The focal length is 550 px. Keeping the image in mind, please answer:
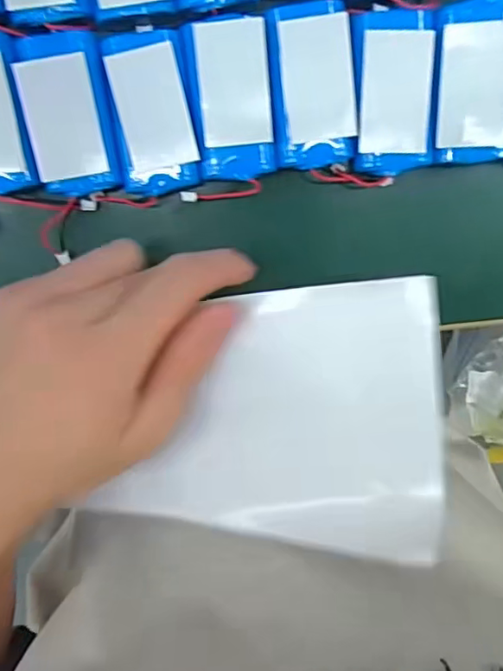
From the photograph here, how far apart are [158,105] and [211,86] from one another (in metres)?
0.025

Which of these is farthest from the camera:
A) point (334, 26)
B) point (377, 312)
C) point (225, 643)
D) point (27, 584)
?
point (27, 584)

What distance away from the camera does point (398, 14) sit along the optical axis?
25.0 cm

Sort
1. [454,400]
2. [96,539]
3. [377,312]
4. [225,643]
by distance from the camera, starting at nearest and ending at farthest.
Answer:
[377,312] → [225,643] → [96,539] → [454,400]

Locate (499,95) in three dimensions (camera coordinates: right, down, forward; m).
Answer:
(0.111, -0.107, 0.249)

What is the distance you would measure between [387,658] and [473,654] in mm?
38

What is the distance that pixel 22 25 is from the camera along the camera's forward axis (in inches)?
9.61

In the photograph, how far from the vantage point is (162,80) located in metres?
0.248

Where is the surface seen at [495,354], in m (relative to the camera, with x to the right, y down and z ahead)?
(0.351, 0.028, 0.794)

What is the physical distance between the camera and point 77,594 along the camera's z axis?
32.3 cm

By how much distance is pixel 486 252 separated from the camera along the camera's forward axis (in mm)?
296

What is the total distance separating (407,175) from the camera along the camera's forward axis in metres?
0.292

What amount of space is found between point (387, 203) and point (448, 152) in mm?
44

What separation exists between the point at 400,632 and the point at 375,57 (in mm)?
262

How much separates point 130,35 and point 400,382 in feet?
0.629

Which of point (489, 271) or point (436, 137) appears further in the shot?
point (489, 271)

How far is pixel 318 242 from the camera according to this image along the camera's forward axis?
0.303 metres

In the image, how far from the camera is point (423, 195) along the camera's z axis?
0.294 metres

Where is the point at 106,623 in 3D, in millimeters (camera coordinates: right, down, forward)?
(-81, 161, 305)

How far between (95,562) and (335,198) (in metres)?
0.260

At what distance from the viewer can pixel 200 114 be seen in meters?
0.253

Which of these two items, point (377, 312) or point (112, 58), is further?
point (112, 58)

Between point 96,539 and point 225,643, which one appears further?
point 96,539
